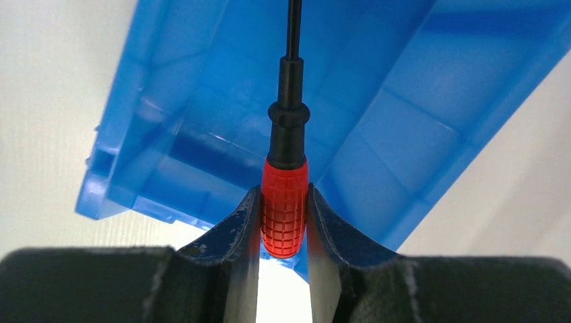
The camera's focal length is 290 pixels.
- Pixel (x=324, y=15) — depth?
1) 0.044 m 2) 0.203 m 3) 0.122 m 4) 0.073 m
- 2
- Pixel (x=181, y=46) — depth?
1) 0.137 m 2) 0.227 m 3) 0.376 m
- 1
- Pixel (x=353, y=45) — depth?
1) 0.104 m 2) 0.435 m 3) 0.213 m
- 3
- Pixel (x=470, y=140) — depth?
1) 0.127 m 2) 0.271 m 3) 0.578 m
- 1
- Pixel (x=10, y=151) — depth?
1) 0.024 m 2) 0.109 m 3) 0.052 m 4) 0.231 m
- 4
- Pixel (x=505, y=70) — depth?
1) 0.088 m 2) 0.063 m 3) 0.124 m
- 3
